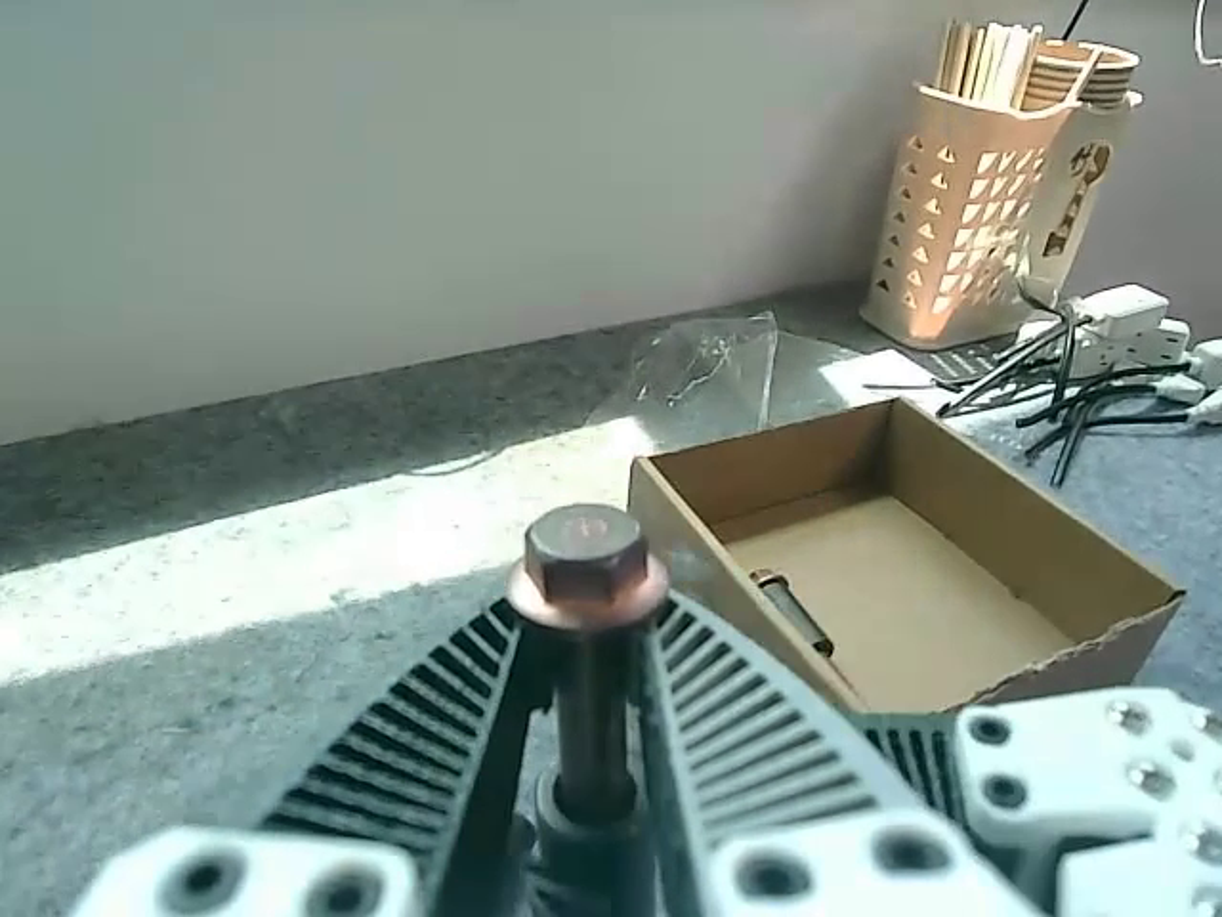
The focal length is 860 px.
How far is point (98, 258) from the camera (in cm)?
40.9
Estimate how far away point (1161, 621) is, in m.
0.318
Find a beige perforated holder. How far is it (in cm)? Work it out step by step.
Position in the image: (969, 163)
Edge pixels: (934, 347), (992, 110)
Size in pixels = sqrt((992 - 934)^2 + (347 - 110)^2) = 244 px
Physical size ≈ 15.5 cm
Distance = focal length * physical size / size in pixels = 860 * 15.5 / 244 = 54.6 cm
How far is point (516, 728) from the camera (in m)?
0.107
